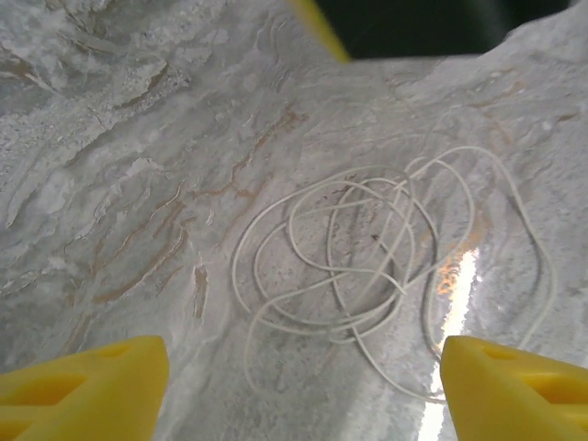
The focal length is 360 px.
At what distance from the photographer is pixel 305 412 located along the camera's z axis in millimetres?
156

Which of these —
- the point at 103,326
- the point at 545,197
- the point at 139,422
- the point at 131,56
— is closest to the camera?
the point at 139,422

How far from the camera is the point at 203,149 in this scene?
19.1cm

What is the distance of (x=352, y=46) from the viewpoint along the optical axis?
0.087 metres

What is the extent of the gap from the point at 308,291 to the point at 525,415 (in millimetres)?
116

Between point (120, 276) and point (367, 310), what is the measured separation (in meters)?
0.119

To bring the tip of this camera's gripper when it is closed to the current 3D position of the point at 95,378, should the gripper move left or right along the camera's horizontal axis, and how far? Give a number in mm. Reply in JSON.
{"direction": "left", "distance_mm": 40}

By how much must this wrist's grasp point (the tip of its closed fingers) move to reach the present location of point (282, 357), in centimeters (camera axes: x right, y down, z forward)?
(-0.9, 2.7, 7.0)

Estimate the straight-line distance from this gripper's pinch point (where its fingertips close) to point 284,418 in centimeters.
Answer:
8.1

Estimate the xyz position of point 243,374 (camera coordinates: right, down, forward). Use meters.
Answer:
(-0.025, 0.068, 0.160)

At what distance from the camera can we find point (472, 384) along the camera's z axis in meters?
0.078

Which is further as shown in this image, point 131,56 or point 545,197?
point 131,56

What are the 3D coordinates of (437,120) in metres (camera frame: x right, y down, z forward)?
(0.077, -0.056, 0.199)

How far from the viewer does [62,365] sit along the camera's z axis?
7.4 cm

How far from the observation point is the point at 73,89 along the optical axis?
20.0 centimetres

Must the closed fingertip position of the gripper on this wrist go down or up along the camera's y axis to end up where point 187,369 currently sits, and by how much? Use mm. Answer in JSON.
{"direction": "down", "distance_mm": 31}

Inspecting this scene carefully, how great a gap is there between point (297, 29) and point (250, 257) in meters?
0.140

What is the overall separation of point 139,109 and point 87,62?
4.6 centimetres

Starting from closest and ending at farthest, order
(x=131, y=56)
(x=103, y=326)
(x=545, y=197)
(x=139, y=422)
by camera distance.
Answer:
1. (x=139, y=422)
2. (x=103, y=326)
3. (x=545, y=197)
4. (x=131, y=56)

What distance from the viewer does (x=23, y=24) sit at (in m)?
0.212

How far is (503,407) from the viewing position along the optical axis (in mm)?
67

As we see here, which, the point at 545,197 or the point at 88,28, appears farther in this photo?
the point at 88,28

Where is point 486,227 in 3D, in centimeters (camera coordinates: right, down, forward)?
(9.5, 0.3, 18.2)

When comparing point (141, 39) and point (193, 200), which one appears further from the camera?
point (141, 39)

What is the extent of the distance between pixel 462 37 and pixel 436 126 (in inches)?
5.28

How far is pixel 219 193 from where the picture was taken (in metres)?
0.185

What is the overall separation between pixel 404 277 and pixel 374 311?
0.023m
